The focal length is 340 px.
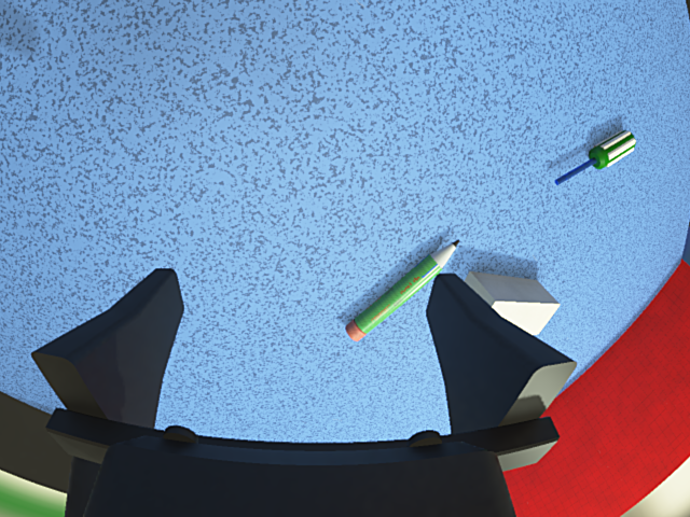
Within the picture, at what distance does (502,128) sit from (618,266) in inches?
14.12

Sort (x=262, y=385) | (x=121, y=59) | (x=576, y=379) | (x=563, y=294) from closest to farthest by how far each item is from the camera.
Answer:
(x=121, y=59), (x=262, y=385), (x=563, y=294), (x=576, y=379)

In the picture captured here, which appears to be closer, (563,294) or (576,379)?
(563,294)

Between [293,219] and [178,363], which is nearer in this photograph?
[293,219]

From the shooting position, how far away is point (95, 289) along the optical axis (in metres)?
0.177

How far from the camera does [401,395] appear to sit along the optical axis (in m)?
0.366

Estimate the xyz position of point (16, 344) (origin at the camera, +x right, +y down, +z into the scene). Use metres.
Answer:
(-0.258, 0.070, 0.175)

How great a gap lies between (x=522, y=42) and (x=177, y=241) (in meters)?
0.248

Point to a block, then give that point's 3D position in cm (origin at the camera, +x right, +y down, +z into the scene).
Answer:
[515,298], at (14.3, 3.3, 26.1)

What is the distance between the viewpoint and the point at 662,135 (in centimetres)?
26.9

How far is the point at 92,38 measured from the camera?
10.3 cm

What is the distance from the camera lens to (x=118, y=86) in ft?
0.399

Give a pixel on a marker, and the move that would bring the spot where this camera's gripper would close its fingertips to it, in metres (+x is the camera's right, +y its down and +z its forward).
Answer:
(399, 293), offset (0.050, 0.015, 0.150)

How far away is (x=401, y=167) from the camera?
198 millimetres

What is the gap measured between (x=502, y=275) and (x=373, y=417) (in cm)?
22.3

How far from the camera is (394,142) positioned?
0.612 feet

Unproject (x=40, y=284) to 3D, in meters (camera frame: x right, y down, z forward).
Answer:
(-0.197, 0.018, 0.160)

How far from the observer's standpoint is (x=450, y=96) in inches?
7.06

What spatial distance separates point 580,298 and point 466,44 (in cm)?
38.1

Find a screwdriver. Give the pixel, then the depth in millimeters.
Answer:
[605,153], 225 millimeters
